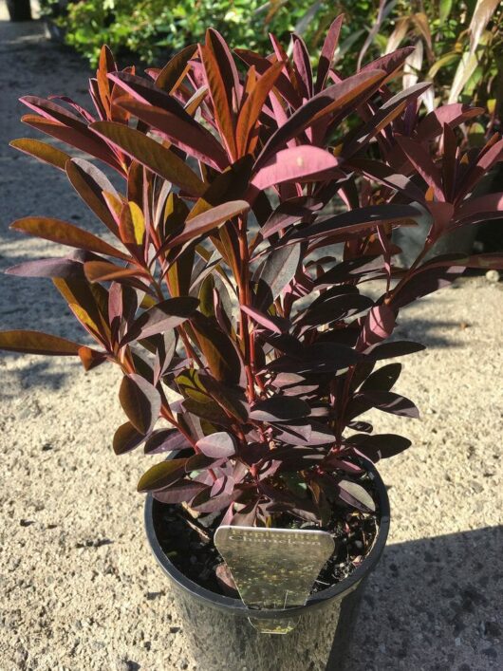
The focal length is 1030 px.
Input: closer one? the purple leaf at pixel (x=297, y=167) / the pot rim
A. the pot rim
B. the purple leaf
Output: B. the purple leaf
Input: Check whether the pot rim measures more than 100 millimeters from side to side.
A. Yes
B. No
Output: A. Yes
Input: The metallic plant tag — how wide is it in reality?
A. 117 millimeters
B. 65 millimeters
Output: B. 65 millimeters
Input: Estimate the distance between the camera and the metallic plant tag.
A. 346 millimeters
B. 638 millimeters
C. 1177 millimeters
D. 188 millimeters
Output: B. 638 millimeters
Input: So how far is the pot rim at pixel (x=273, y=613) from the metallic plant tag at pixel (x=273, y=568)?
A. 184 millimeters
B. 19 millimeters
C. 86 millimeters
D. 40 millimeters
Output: D. 40 millimeters
